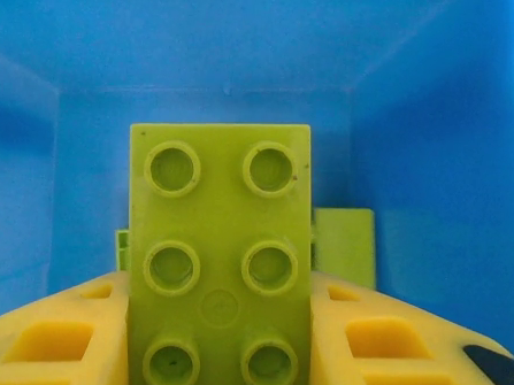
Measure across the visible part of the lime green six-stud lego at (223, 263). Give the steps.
True span: about 3.1 cm
Edge pixels: (129, 263), (311, 263)
Apparent span = 311 - 129 = 182 px
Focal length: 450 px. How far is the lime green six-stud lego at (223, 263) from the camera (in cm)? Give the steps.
Depth = focal length * true span / apparent span = 450 * 3.1 / 182 = 7.7 cm
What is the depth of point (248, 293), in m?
0.076
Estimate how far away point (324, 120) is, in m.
0.185
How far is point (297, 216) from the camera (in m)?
0.077
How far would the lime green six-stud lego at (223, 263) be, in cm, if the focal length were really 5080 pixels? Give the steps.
Depth = focal length * true span / apparent span = 5080 * 3.1 / 182 = 86.5 cm
